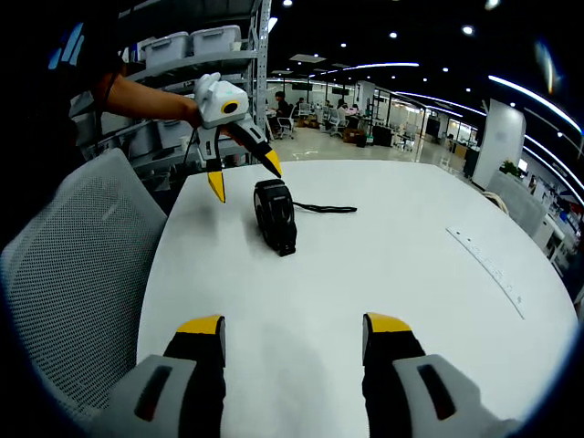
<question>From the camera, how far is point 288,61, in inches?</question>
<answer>174.8 in.</answer>
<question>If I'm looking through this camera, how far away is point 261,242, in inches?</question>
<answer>11.6 in.</answer>
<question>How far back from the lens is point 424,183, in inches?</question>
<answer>21.8 in.</answer>
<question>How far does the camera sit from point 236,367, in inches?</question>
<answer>5.6 in.</answer>
